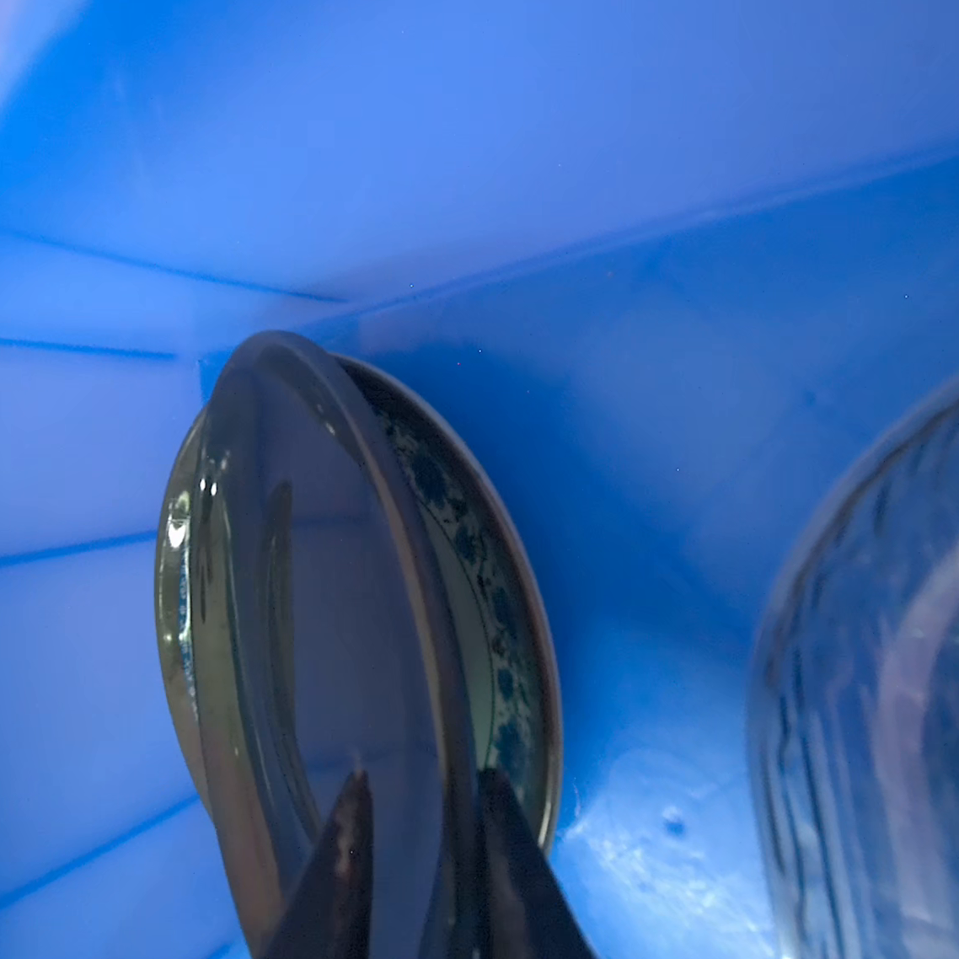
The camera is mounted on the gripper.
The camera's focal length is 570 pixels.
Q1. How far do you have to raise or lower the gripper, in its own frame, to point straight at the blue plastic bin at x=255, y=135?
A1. 3.6 in up

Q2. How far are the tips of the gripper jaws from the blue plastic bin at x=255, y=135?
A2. 3.7 in

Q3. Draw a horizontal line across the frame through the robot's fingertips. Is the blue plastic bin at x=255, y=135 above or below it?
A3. above

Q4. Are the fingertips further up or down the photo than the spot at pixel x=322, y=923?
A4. up

